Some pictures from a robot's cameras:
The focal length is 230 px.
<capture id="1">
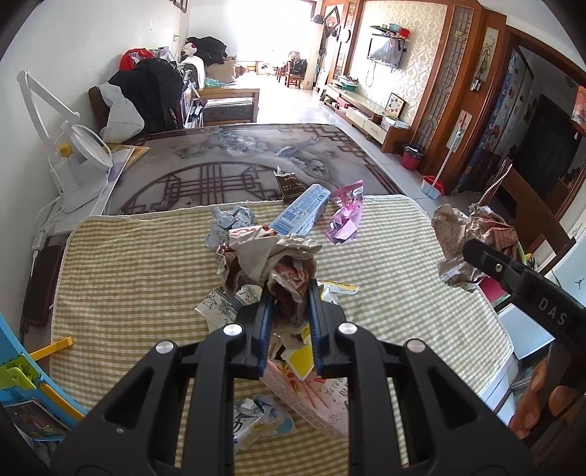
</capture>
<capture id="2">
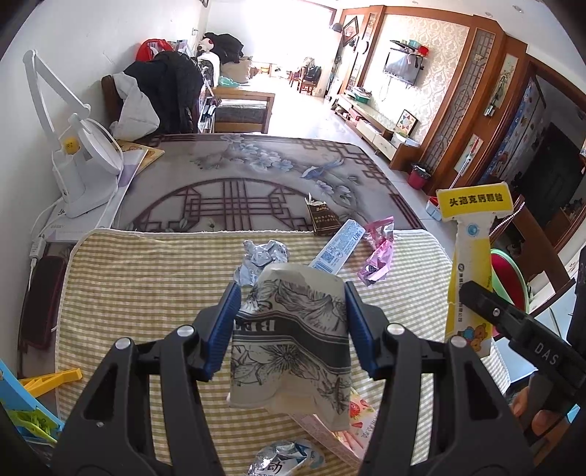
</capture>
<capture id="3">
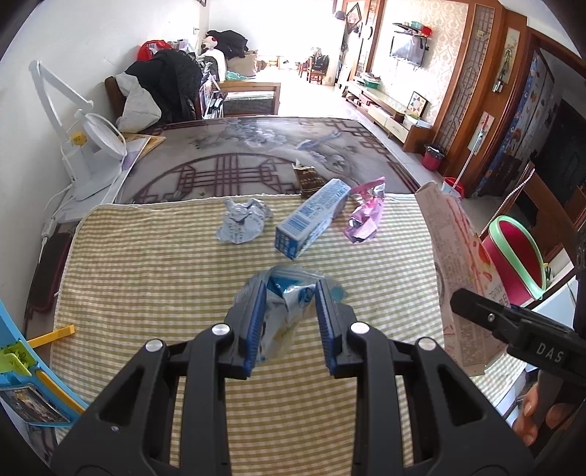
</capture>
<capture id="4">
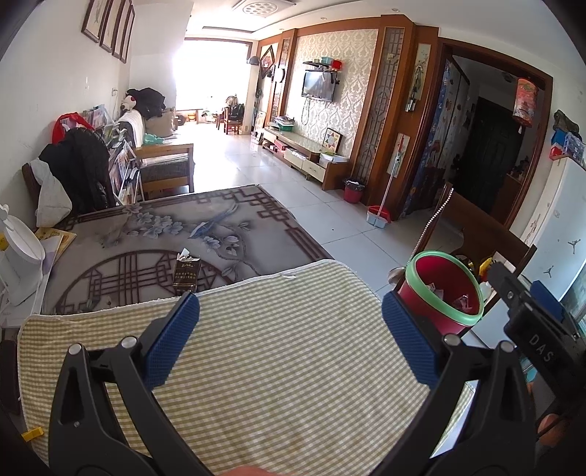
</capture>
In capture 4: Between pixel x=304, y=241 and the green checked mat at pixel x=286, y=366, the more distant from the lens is pixel x=304, y=241.
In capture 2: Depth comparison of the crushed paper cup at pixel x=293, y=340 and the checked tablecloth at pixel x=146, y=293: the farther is the checked tablecloth.
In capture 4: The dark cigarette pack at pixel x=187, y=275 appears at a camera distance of 37.5 cm.
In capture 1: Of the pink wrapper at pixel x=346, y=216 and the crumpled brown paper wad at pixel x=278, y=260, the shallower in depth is the crumpled brown paper wad.
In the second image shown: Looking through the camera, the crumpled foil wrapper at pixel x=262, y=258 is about 29.1 cm away.
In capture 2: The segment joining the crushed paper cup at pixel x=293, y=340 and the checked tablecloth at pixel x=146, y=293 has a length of 25.8 cm.
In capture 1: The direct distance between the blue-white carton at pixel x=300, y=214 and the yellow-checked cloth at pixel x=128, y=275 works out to 27.9 cm.
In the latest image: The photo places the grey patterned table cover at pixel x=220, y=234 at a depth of 53.0 cm.
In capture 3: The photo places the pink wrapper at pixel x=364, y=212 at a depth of 31.6 cm.
